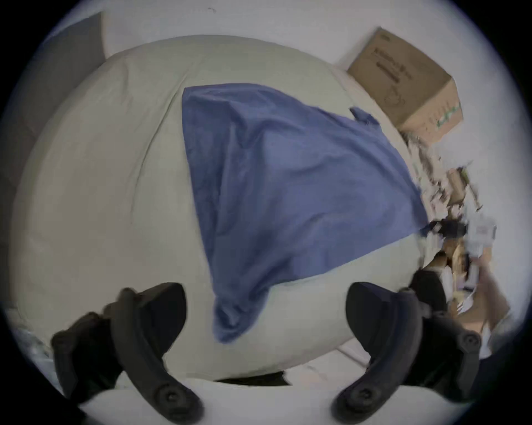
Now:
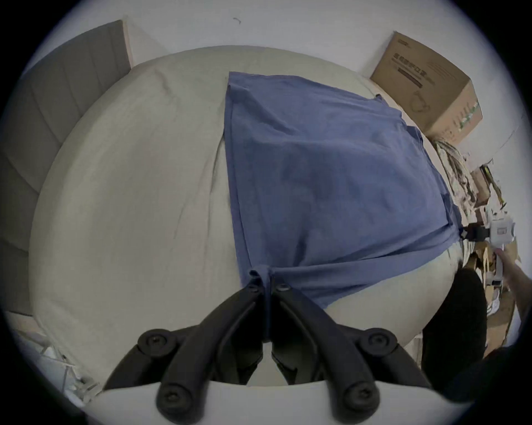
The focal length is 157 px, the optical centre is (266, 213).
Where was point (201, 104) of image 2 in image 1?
[151, 98]
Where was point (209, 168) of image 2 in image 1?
[142, 160]
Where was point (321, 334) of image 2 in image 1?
on the gripper
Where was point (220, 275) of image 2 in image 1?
[140, 256]
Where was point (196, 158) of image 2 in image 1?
[133, 151]
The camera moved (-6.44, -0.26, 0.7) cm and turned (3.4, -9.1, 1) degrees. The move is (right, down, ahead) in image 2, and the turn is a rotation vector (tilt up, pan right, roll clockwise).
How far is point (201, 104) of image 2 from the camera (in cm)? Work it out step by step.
Match in image 1: (151, 98)
Lens distortion: too large to triangulate
Depth by eye ≈ 21.5 cm
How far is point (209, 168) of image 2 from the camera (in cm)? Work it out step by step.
Match in image 1: (142, 160)
Lens distortion: too large to triangulate
Depth by eye ≈ 16.8 cm
